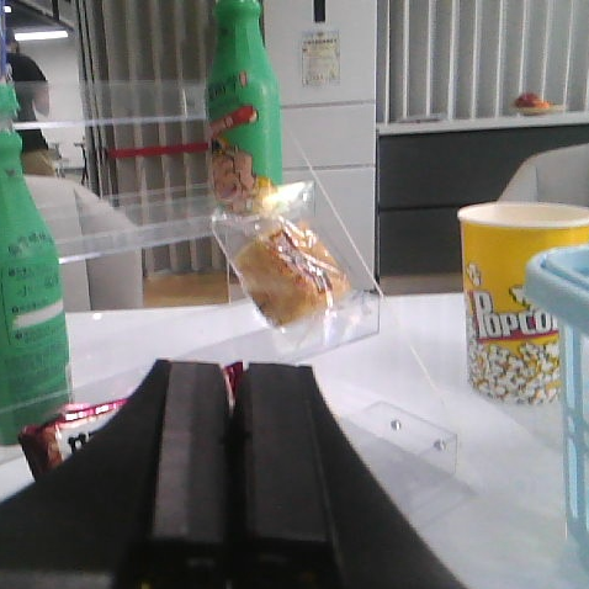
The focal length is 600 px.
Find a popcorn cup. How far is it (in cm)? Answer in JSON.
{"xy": [510, 335], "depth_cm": 57.0}
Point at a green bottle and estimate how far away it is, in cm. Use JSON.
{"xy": [1, 271], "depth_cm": 34.0}
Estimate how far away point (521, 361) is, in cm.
57.3
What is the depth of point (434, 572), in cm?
6.7
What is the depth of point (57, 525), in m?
0.07
